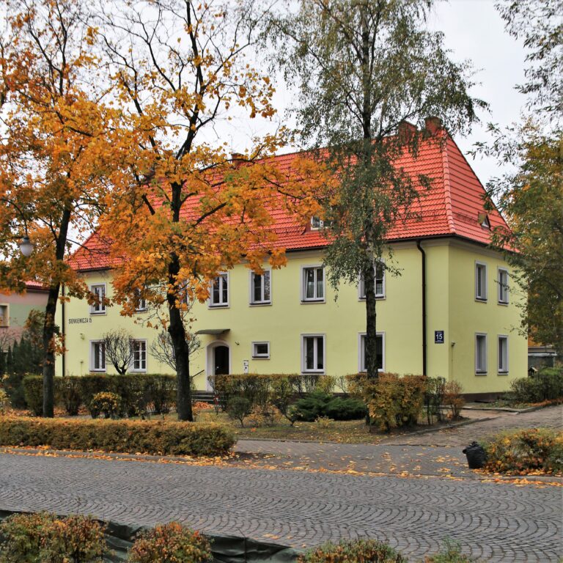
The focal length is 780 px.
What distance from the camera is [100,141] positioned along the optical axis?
17031mm

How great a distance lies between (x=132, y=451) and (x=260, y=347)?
17371mm

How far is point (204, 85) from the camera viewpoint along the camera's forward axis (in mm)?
18344

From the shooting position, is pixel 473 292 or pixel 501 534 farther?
pixel 473 292

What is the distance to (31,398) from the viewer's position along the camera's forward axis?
28594 mm

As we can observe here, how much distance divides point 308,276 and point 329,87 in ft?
43.8

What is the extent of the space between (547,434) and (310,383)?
50.8 feet

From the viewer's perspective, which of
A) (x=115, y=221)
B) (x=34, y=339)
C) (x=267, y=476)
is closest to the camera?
(x=267, y=476)

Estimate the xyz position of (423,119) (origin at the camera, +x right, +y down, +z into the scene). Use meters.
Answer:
(3.57, -4.07, 19.66)

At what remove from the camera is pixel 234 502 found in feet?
32.9

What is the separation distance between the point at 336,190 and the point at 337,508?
1109 cm

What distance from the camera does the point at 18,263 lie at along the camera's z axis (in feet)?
64.7

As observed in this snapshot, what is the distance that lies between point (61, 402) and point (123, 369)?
407cm

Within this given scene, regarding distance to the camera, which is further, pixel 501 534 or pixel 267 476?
pixel 267 476

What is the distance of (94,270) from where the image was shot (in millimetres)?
38375

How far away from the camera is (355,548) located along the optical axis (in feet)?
19.3

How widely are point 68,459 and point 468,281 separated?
18594 millimetres

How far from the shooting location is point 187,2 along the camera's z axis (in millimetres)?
18469

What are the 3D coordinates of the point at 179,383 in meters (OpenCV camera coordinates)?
(-2.45, 2.45, 18.88)

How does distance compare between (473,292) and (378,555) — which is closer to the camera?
(378,555)

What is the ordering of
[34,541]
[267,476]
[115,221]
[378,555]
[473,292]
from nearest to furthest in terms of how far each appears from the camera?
[378,555] → [34,541] → [267,476] → [115,221] → [473,292]

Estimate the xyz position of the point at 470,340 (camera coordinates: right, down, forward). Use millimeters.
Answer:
(7172, 2233, 29562)

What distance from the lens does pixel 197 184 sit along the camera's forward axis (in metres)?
17.9
